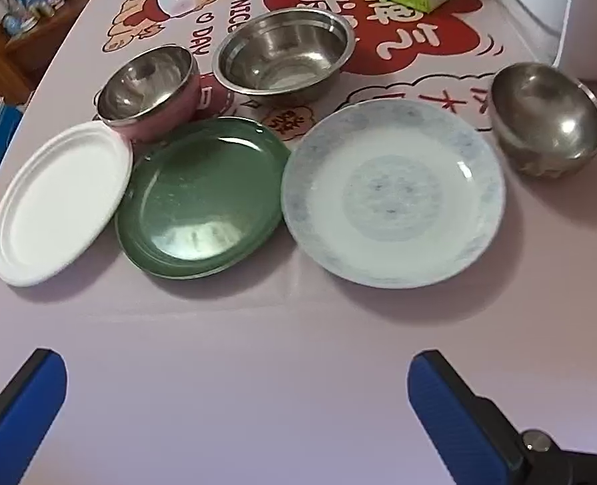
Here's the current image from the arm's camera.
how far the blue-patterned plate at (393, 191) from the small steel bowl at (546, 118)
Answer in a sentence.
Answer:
The Euclidean distance from the blue-patterned plate at (393, 191) to the small steel bowl at (546, 118) measures 16.0 centimetres.
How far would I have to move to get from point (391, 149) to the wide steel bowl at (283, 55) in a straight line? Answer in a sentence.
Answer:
The wide steel bowl at (283, 55) lies at a distance from point (391, 149) of about 18.7 centimetres.
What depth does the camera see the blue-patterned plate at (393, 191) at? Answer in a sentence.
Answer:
From the viewpoint of this photo, the blue-patterned plate at (393, 191) is 33.4 centimetres away.
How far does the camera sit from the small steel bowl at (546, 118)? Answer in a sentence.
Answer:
The camera is separated from the small steel bowl at (546, 118) by 30.1 centimetres.
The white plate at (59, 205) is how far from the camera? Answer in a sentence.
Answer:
The white plate at (59, 205) lies at roughly 42.6 centimetres from the camera.
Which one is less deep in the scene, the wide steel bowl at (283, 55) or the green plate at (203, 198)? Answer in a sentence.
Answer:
In the depth comparison of the wide steel bowl at (283, 55) and the green plate at (203, 198), the closer one is the green plate.
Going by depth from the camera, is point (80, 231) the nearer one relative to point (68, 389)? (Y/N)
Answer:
N
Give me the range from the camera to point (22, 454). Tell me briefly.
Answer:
Measured from the camera, point (22, 454) is 7.2 centimetres away.
